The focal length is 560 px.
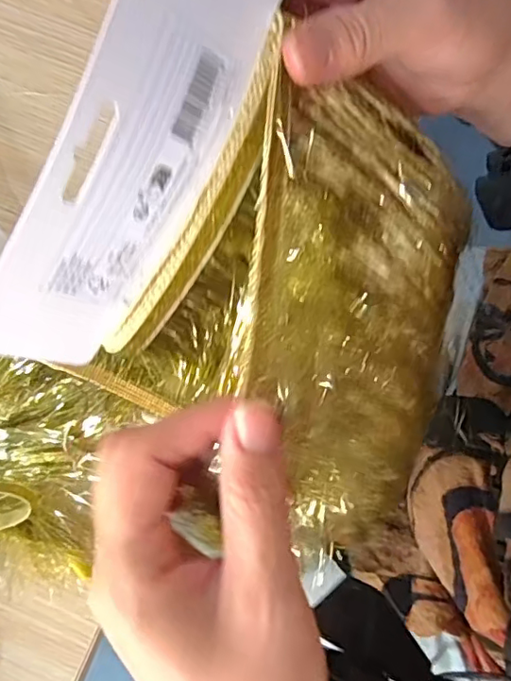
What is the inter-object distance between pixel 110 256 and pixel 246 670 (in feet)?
0.461

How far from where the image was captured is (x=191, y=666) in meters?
0.163

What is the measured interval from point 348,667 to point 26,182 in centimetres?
34.6

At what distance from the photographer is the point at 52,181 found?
169 millimetres

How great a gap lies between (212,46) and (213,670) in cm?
19.2

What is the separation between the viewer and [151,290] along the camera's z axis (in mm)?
212

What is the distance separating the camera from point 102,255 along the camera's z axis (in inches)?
7.71

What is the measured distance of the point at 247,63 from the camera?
0.619ft

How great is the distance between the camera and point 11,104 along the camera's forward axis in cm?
38.3

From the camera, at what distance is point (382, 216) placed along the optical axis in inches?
8.77

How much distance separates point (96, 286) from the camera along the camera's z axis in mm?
204

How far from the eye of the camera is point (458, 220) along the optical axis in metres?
0.245

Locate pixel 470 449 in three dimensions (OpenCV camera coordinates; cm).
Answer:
(15.5, 7.8, 40.9)

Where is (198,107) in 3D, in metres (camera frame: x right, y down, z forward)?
(-0.020, -0.078, 0.184)

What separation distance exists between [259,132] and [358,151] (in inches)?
1.81

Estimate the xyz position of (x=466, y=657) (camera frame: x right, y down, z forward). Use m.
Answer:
(0.171, 0.260, 0.465)
